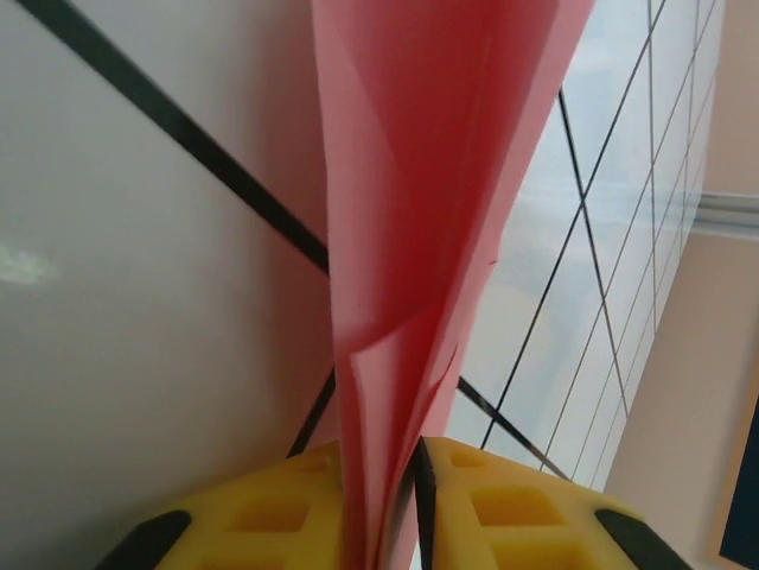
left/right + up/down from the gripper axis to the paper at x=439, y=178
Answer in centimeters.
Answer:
1.0 cm to the right; 5.1 cm up
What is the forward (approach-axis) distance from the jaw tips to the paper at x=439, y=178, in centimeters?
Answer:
about 2.5 cm
